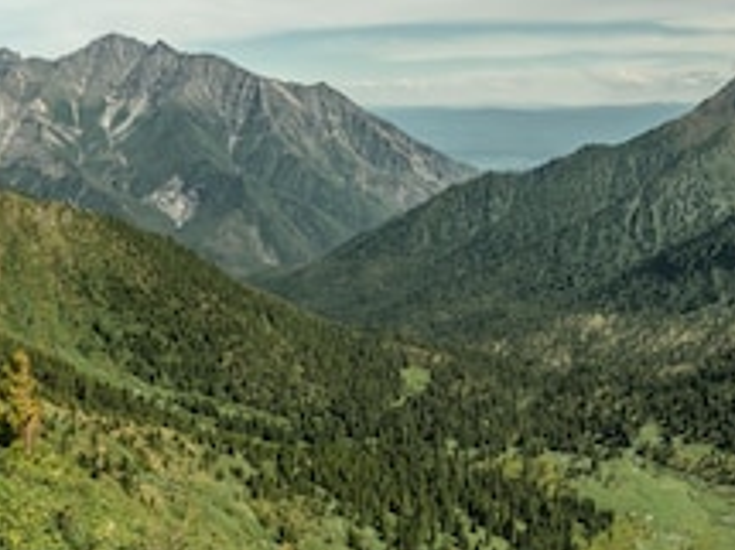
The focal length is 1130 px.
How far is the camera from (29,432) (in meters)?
42.5

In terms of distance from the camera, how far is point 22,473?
36.6 metres

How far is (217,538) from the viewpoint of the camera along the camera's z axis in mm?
40862

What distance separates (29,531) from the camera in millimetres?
33099

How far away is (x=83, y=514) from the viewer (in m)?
35.5
